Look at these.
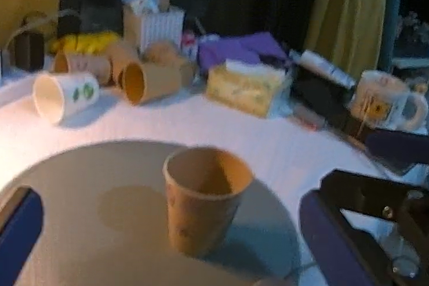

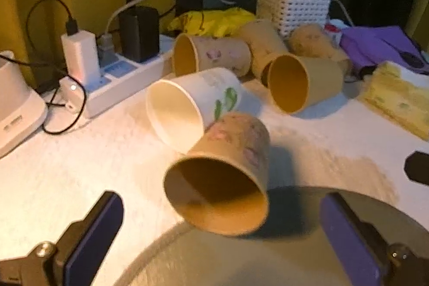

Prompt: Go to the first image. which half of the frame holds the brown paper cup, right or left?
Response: left

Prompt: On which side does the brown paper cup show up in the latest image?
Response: right

